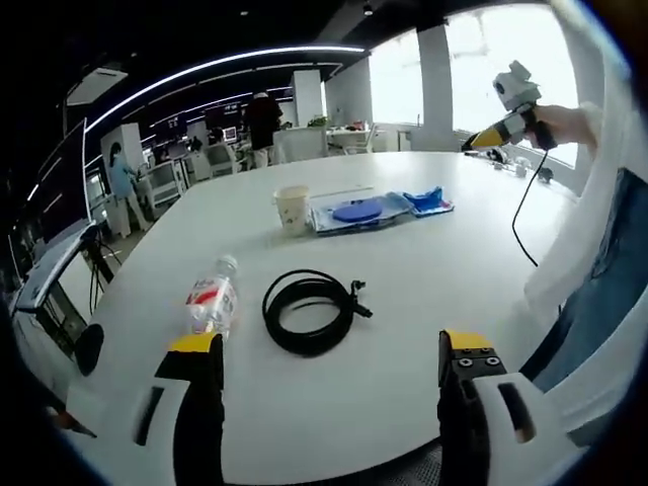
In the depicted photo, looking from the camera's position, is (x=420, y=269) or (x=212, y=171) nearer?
(x=420, y=269)

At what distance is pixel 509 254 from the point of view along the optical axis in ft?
0.964

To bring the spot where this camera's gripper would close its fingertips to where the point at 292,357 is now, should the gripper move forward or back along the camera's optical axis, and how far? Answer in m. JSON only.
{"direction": "forward", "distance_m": 0.071}

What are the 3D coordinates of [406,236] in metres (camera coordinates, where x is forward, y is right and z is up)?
(0.377, 0.138, 0.009)

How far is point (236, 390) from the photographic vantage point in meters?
0.159

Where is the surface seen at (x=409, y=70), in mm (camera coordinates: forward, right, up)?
(2543, 1308, 2851)

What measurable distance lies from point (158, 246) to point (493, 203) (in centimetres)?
94.3

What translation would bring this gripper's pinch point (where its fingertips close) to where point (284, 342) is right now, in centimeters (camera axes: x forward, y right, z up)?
(8.1, -4.7, -5.7)

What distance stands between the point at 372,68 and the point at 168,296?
504.0 centimetres

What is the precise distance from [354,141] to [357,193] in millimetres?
3225

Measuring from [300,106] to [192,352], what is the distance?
6.111 metres

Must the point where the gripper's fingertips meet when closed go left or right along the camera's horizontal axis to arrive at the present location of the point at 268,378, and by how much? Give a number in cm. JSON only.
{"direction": "left", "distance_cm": 5.9}

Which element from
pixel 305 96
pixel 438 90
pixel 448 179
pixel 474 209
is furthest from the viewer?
pixel 305 96

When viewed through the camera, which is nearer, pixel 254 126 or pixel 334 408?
pixel 334 408

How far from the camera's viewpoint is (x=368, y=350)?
0.197 meters

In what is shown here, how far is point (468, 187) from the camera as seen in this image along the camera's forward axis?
60.7cm

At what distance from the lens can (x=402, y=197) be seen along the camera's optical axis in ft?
1.460

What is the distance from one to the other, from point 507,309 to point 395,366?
0.583ft

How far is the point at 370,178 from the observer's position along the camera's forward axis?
70.3 cm

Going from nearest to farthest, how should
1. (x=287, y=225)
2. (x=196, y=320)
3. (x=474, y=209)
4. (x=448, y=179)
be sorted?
(x=196, y=320)
(x=287, y=225)
(x=474, y=209)
(x=448, y=179)

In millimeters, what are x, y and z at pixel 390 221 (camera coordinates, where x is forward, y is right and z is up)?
(416, 118, 40)

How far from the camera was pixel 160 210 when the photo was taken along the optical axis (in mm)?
2372

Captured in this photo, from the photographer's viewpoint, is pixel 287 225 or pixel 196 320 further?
pixel 287 225

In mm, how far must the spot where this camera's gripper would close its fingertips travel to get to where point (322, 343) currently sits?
94

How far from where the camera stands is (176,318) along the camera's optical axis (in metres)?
0.235

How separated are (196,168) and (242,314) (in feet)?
17.976

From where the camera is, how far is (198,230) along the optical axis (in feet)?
1.544
